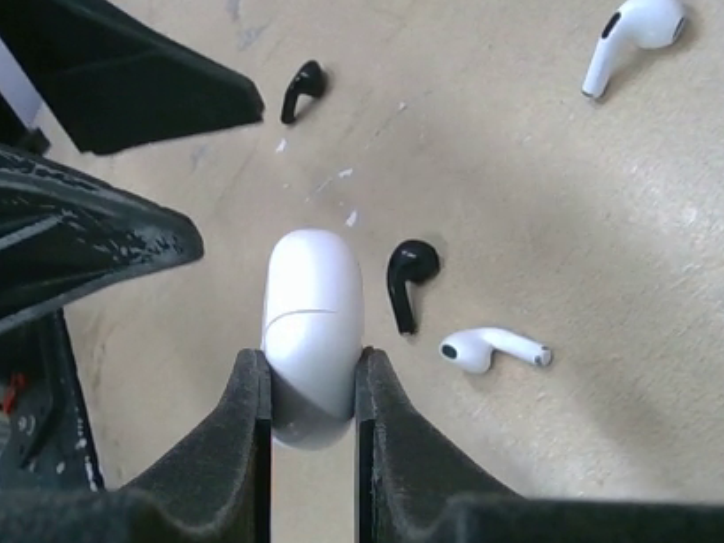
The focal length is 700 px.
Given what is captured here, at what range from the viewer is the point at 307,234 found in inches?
5.97

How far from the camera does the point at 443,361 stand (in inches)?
9.14

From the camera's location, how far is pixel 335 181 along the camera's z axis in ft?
0.97

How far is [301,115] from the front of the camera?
325mm

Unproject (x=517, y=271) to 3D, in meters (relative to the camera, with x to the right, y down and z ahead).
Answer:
(0.048, 0.000, 0.218)

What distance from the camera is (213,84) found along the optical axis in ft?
0.73

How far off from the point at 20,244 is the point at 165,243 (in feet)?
0.13

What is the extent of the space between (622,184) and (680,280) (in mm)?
33

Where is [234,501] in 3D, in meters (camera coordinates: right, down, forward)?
(-0.013, 0.024, 0.070)

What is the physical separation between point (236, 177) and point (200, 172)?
4.0 centimetres

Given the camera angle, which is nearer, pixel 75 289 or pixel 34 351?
pixel 75 289

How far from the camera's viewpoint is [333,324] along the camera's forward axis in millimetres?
136

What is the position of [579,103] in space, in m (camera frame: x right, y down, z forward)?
(0.066, -0.051, 0.215)

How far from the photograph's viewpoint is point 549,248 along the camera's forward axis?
0.695ft

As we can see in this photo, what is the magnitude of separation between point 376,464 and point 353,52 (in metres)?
0.25

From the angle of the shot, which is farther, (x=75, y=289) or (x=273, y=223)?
(x=273, y=223)

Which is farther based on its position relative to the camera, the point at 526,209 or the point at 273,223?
the point at 273,223

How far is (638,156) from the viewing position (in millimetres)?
198

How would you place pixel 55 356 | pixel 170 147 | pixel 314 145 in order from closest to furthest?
pixel 314 145 < pixel 170 147 < pixel 55 356

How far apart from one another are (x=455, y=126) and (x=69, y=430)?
329 millimetres

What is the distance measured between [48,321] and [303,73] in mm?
303

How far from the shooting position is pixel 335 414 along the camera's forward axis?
138 mm

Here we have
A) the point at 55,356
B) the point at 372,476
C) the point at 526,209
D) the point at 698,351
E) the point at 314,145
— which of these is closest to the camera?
the point at 372,476
